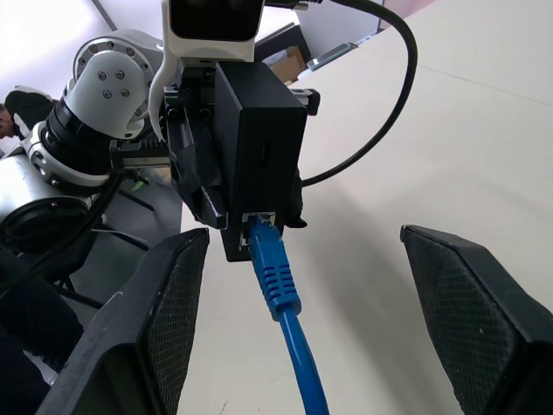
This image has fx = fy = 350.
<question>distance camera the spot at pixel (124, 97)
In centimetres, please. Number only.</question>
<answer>22.2</answer>
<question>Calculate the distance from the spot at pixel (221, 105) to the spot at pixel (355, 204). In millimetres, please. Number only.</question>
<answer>218</answer>
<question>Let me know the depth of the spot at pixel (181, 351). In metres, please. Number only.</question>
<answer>0.075</answer>
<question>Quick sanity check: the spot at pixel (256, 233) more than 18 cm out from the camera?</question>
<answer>No</answer>
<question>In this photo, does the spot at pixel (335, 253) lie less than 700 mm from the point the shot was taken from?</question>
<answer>Yes</answer>
